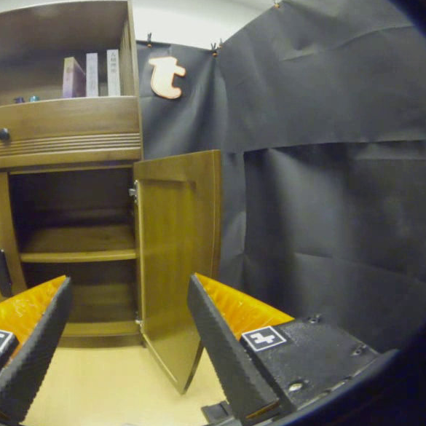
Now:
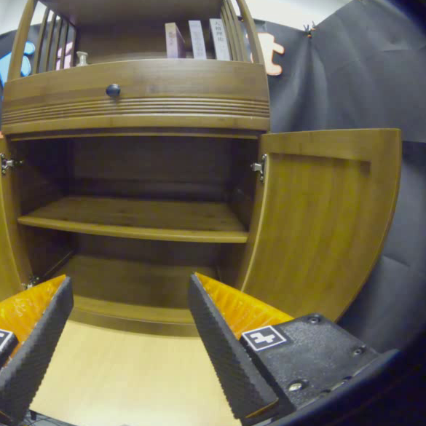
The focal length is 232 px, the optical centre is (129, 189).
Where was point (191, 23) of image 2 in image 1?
[89, 56]
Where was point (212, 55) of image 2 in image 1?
[104, 87]
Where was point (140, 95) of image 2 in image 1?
[27, 136]
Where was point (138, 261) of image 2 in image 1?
hidden
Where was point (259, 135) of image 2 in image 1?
[132, 164]
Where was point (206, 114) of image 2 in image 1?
[82, 150]
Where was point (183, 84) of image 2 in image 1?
[64, 123]
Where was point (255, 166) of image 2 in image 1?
[131, 191]
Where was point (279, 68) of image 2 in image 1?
[178, 91]
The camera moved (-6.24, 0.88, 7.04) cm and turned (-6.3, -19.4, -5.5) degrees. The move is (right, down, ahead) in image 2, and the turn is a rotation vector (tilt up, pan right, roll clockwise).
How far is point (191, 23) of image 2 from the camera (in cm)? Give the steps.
Same point in image 1: (89, 56)
Lens distortion: too large to triangulate
Depth by eye ~ 51.8 cm
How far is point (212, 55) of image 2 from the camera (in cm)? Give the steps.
Same point in image 1: (104, 87)
Lens distortion: too large to triangulate
Depth by eye ~ 57.8 cm
